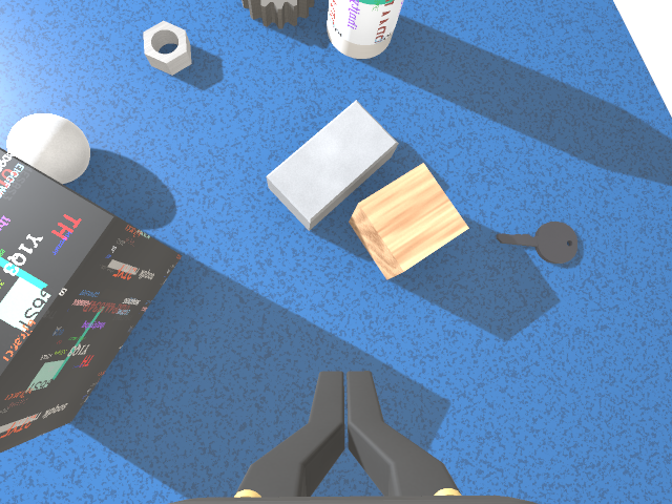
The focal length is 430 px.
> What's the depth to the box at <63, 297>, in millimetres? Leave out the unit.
164
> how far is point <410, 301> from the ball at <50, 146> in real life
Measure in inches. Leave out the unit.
8.7
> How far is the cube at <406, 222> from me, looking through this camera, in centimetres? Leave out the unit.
23.5
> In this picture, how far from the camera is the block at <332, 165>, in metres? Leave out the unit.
0.257
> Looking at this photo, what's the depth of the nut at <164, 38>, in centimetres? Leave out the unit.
28.1
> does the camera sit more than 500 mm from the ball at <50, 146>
no
